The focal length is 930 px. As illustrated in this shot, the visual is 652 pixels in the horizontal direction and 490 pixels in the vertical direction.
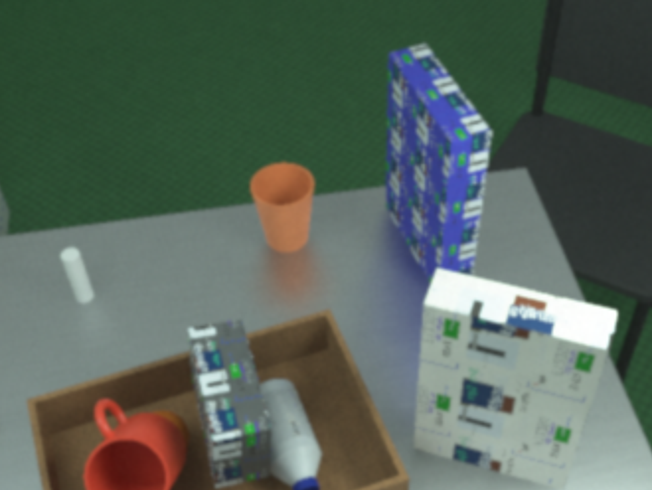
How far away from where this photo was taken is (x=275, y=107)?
9.363 feet

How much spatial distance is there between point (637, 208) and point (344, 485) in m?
1.05

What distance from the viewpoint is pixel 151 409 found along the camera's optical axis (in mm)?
1174

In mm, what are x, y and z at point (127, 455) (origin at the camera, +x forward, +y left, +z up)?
(1074, 229, -243)

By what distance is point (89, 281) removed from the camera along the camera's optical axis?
1.33 m

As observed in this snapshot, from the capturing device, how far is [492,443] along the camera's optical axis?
1058 millimetres

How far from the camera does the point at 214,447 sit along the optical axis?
976mm

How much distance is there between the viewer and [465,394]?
100.7 cm

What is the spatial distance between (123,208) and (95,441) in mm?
1494

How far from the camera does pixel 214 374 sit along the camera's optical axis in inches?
40.29

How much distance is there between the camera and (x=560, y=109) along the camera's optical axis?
2809 mm

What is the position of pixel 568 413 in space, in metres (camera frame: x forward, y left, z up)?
(0.969, -0.257, -0.179)

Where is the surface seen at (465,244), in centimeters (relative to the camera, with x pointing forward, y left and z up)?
(123.2, -18.5, 0.1)

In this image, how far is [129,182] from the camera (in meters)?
2.64
